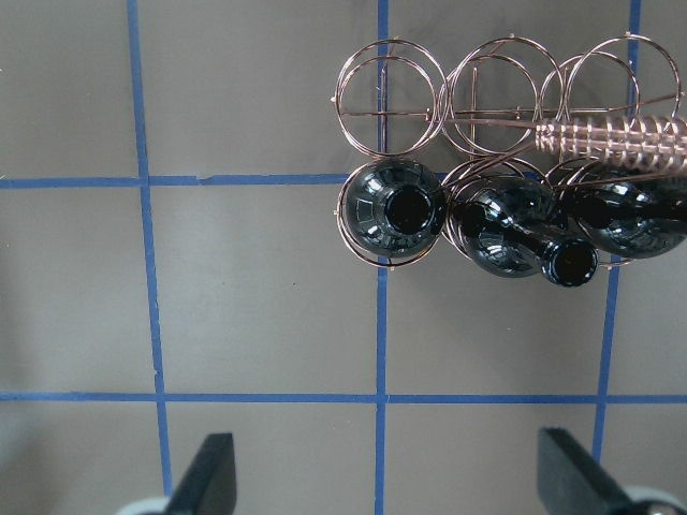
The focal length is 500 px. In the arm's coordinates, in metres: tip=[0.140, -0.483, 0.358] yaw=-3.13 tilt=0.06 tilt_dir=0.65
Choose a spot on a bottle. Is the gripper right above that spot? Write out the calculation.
Bottle: pixel (507, 224)
Spot straight below the gripper: (373, 269)
Gap right in the picture ≈ 0.086 m
Gap up in the picture ≈ 0.058 m
Picture right, in the arm's axes = (cos(yaw), sin(yaw)) = (cos(-3.13), sin(-3.13)) = (-1.000, -0.012)
Picture up, in the arm's axes = (-sin(yaw), cos(yaw)) = (0.012, -1.000)
Move = gap right * picture right + gap up * picture up = 0.086 * (-1.000, -0.012) + 0.058 * (0.012, -1.000) = (-0.085, -0.059) m
Target = tip + move = (0.140, -0.483) + (-0.085, -0.059) = (0.055, -0.542) m
Distance to move = sqrt((-0.085)^2 + (-0.059)^2) = 0.103 m
Lined up (within 0.02 m)? 0.103 >= 0.02, so no
